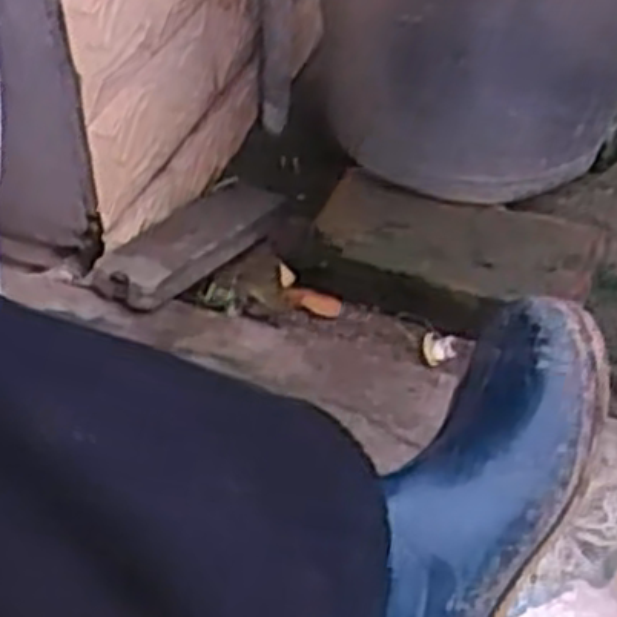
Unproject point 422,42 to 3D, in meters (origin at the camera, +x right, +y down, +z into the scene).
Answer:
(0.079, -0.185, 0.805)

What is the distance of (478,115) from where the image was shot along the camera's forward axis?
2.659ft

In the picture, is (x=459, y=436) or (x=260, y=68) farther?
(x=260, y=68)

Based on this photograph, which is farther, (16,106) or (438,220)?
(438,220)

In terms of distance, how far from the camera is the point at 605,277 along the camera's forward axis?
85.0 centimetres

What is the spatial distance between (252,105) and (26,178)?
0.27m

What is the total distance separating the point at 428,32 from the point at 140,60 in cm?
20.2

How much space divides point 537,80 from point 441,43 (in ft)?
0.23

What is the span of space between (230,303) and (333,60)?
22.7 centimetres

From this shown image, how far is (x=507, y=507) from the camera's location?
53.9 cm

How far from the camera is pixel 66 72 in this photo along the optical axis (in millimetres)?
731

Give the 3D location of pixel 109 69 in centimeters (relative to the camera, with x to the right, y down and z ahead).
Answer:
(-13.4, -16.1, 77.0)

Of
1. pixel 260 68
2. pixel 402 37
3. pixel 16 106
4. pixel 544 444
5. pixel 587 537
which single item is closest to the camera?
pixel 544 444

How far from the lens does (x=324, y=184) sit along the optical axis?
0.95 m

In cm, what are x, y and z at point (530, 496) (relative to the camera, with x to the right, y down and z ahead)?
(10.0, 8.5, 53.8)

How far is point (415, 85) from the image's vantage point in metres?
0.85

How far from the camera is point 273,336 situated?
0.81 metres

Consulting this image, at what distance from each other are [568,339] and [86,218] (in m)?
0.40

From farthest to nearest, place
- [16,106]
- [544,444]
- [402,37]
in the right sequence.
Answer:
[402,37] > [16,106] > [544,444]

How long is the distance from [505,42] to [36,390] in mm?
482

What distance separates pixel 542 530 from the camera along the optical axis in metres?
0.55

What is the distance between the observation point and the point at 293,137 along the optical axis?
1013 mm
